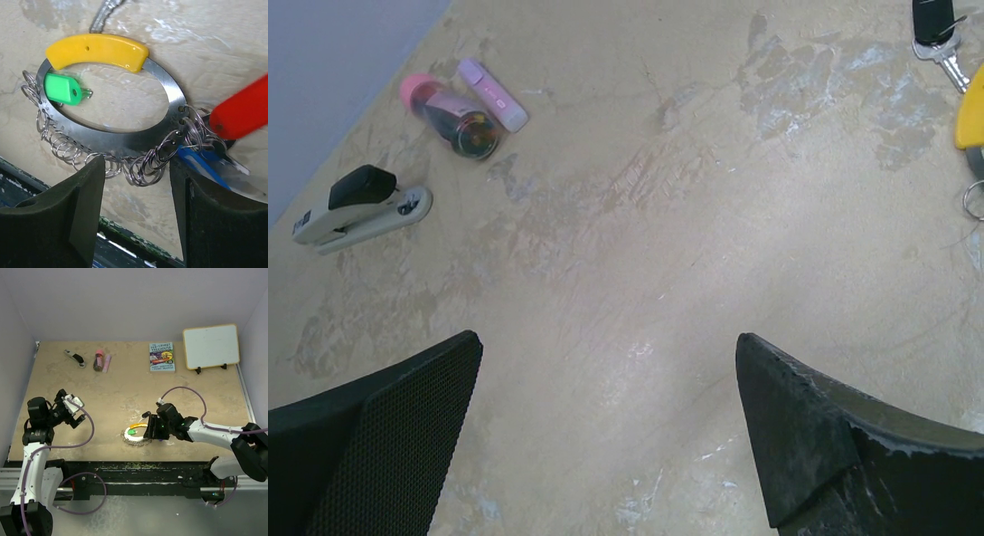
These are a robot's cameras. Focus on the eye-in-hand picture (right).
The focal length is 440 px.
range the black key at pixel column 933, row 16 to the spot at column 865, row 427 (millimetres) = 332
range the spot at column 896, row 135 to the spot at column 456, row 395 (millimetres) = 296
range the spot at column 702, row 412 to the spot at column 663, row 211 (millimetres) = 145
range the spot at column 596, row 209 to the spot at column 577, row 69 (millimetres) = 150
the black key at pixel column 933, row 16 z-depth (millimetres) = 287
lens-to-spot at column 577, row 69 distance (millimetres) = 401
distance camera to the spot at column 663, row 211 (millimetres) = 324
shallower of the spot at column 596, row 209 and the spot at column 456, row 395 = spot at column 456, row 395
